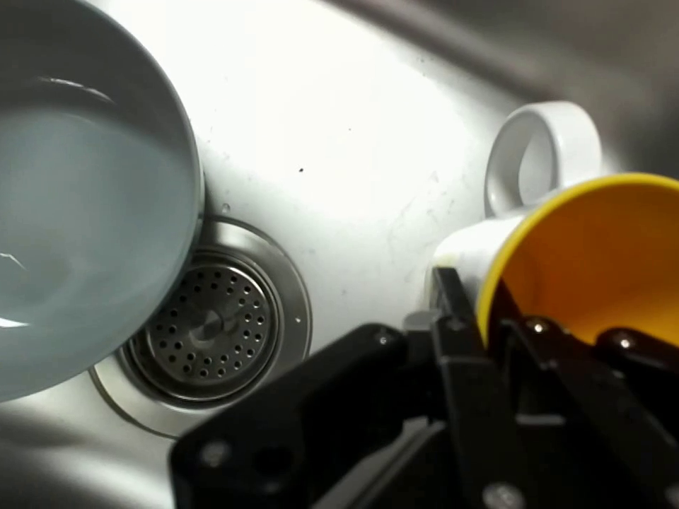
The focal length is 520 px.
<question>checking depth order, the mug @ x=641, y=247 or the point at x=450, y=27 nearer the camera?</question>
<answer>The mug @ x=641, y=247, it seems.</answer>
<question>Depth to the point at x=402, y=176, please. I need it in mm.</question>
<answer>Roughly 287 mm.</answer>
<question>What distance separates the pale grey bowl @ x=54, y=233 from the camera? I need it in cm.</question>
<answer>It's about 27.3 cm away.</answer>
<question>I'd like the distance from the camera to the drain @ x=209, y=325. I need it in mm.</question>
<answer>That's 276 mm.</answer>
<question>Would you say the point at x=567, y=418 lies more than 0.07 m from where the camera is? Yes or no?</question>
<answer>Yes</answer>
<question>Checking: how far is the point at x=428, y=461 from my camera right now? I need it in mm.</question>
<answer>The point at x=428, y=461 sits about 85 mm away.</answer>
